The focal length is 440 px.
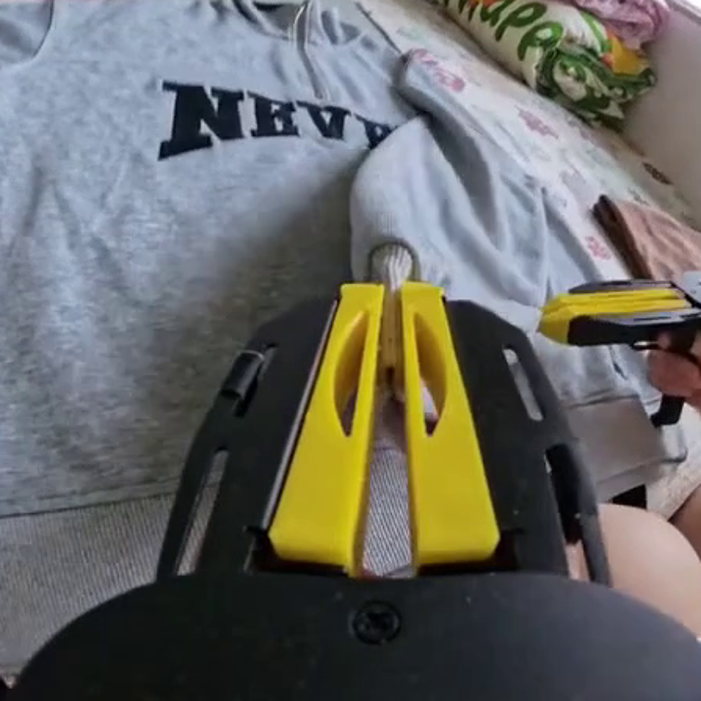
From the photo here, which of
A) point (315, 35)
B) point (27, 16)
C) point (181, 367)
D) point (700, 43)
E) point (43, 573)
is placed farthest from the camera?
point (700, 43)

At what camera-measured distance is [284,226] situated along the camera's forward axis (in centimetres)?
41.0

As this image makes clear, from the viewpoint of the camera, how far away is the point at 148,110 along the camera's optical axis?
1.403 feet

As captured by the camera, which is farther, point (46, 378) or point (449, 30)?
point (449, 30)

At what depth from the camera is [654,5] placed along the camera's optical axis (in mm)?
1205

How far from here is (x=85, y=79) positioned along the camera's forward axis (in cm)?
41.9

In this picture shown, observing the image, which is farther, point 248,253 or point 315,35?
point 315,35

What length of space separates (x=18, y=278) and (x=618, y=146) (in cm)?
203.4

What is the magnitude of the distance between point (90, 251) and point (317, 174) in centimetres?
26.5

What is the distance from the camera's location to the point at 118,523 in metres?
0.227

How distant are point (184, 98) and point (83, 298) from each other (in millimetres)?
320

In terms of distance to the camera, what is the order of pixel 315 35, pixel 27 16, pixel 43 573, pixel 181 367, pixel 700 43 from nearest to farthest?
1. pixel 43 573
2. pixel 181 367
3. pixel 27 16
4. pixel 315 35
5. pixel 700 43

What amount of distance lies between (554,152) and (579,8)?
94.6 cm

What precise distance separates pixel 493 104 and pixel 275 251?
94.4cm

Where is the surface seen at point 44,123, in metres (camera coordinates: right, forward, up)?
(-0.329, 0.360, 0.221)

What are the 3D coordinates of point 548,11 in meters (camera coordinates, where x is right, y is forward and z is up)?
(0.740, 1.229, 1.259)

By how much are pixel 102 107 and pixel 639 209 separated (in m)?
1.006

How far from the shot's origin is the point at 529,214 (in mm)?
608

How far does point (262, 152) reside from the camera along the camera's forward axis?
45.9cm

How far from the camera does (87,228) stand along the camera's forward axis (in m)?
0.322

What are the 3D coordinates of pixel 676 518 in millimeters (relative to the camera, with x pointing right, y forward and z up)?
(411, 459, -235)

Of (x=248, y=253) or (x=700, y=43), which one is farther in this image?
(x=700, y=43)

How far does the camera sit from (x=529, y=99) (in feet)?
4.243
